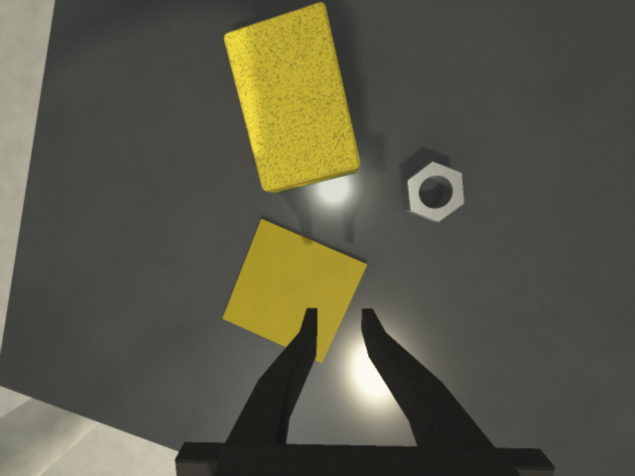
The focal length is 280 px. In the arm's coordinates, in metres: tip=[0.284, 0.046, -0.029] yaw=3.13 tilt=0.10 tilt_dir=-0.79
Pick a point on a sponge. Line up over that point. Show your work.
Sponge: pixel (293, 99)
Going straight down, the gripper lands at: (340, 288)
Gap right in the image ≈ -0.034 m
Gap up in the image ≈ 0.143 m
Image right, in the arm's axes = (cos(yaw), sin(yaw)) = (cos(3.13), sin(3.13)) = (-1.000, 0.012)
Image up, in the arm's axes = (-sin(yaw), cos(yaw)) = (-0.012, -1.000)
Move = gap right × image right + gap up × image up = -0.034 × (-1.000, 0.012) + 0.143 × (-0.012, -1.000) = (0.032, -0.143) m
Target = tip + move = (0.284, 0.046) + (0.032, -0.143) = (0.316, -0.097) m
Distance to move = √(0.032² + (-0.143)²) = 0.147 m
Lined up before the move (within 0.02 m)? 0.147 ≥ 0.02, so no
